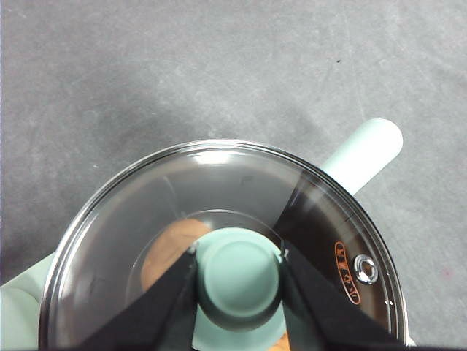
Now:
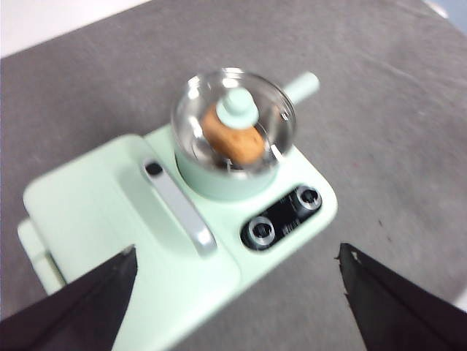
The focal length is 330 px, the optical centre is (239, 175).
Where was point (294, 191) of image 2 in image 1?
out of view
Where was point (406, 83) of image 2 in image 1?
out of view
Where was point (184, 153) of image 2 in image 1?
out of view
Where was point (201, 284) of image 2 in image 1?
out of view
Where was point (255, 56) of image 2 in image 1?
[259, 65]
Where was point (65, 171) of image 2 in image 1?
out of view
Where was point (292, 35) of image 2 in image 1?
[318, 27]
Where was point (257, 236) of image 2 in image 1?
out of view
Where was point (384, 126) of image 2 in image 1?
out of view
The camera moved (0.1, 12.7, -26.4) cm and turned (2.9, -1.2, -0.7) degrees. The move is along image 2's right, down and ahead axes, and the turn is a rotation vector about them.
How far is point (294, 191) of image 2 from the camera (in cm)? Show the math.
In image 1: out of view, so can't triangulate
Estimated depth ≈ 47.0 cm
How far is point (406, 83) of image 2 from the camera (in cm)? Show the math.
In image 1: out of view, so can't triangulate
Estimated depth ≈ 66.8 cm
